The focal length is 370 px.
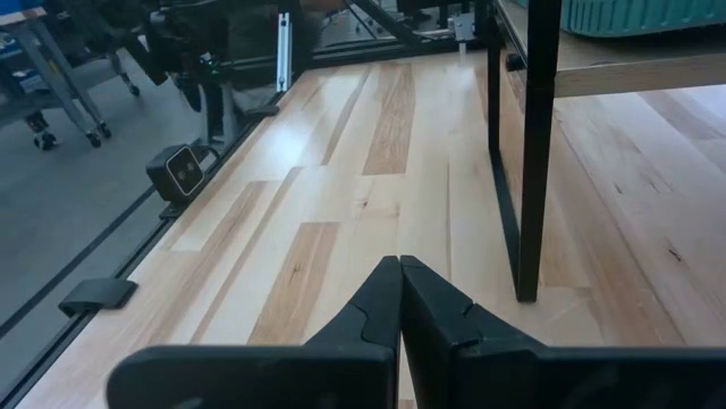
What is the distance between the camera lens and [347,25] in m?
0.820

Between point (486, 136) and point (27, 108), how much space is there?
127.15 inches

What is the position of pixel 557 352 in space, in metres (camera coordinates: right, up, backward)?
(0.019, -0.014, -0.036)

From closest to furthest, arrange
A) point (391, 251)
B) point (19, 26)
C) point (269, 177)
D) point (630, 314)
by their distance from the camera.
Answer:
point (630, 314) < point (391, 251) < point (269, 177) < point (19, 26)

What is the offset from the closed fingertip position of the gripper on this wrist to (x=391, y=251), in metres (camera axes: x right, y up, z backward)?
(0.011, -0.017, -0.184)

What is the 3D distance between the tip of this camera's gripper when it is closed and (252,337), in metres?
0.178

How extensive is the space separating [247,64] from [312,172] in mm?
502

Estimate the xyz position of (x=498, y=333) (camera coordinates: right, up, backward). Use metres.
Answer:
(0.023, -0.021, -0.062)

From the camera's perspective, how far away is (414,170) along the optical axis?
0.382 m

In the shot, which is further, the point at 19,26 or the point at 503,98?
the point at 19,26

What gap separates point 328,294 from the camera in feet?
0.882

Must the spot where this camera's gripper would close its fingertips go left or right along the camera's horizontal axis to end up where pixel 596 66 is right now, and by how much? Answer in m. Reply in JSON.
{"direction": "right", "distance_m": 0.093}

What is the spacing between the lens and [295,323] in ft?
0.831

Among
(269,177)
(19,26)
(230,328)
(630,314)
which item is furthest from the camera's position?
(19,26)

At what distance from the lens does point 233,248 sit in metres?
0.329

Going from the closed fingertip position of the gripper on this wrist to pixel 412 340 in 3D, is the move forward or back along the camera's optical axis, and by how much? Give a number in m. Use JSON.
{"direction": "back", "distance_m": 0.023}

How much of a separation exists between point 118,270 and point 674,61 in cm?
40.8

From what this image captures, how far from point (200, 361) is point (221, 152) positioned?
500 millimetres

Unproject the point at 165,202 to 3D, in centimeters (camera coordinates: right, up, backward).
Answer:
(-21.8, 0.4, -40.1)

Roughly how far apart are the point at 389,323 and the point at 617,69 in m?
0.168

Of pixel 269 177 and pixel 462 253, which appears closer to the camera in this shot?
pixel 462 253

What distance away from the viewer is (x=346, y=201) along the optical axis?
0.357 metres

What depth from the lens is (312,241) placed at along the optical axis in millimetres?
318

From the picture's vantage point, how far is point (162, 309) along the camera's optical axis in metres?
0.283

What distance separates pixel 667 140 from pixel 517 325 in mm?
269

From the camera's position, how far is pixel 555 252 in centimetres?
26.5

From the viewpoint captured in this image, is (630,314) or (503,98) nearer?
(630,314)
